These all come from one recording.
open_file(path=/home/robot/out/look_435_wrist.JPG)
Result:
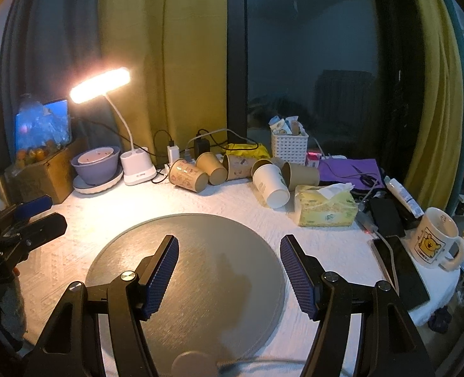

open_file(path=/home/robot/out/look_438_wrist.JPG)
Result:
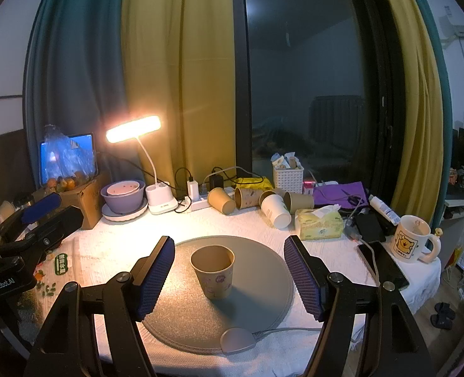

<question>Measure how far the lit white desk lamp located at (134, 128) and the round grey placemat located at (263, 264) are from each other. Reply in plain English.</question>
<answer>Best guess: 0.466 m.</answer>
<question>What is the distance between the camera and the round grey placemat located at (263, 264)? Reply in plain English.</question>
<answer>The depth is 0.395 m.</answer>
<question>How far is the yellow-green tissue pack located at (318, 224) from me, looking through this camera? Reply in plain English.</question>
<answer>Depth: 0.443 m.</answer>
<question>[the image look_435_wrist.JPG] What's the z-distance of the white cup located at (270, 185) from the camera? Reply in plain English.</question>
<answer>0.402 m.</answer>
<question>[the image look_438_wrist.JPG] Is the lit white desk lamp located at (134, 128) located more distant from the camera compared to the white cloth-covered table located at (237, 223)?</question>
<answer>No</answer>
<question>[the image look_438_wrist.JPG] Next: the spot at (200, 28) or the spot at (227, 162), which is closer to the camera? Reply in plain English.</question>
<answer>The spot at (200, 28), I think.</answer>
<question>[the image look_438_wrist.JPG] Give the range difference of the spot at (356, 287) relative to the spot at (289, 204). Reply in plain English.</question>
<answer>Depth difference is -0.498 m.</answer>
